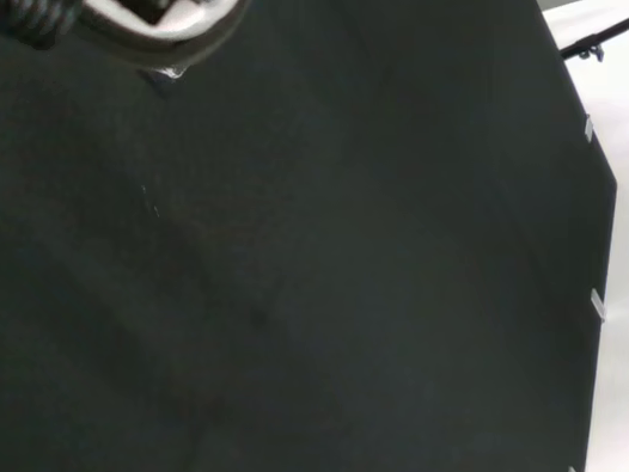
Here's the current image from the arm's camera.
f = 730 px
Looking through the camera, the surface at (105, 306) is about 362 mm away.
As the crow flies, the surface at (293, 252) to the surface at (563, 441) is 456 mm.
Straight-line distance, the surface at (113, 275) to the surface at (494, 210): 470 mm.
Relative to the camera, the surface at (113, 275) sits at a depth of 368 mm.
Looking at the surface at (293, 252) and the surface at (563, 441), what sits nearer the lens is the surface at (293, 252).
